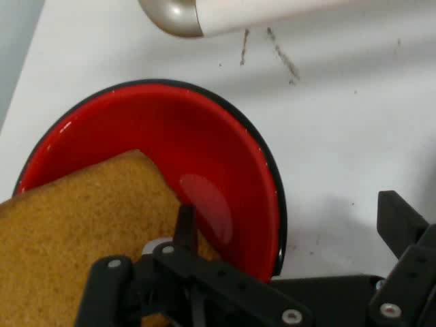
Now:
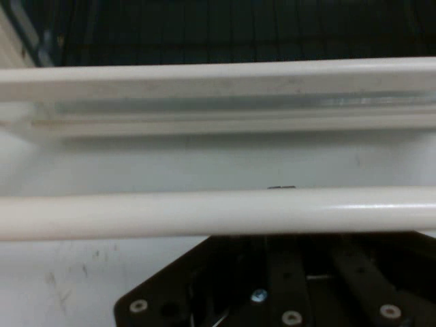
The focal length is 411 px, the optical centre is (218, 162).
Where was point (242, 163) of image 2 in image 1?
out of view
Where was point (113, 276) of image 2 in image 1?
out of view
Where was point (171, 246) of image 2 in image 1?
out of view
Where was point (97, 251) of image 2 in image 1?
out of view
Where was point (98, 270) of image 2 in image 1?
out of view
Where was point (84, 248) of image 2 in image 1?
out of view
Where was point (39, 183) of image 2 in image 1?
out of view
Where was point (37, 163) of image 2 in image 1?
out of view
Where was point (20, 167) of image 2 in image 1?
out of view
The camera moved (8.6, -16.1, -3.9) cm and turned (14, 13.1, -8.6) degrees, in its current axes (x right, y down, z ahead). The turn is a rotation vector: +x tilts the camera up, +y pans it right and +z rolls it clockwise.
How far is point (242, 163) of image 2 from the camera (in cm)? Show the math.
In image 1: out of view, so can't triangulate
Estimated depth ≈ 40.6 cm
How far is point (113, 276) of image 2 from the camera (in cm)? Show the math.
In image 1: out of view, so can't triangulate
Estimated depth ≈ 35.3 cm
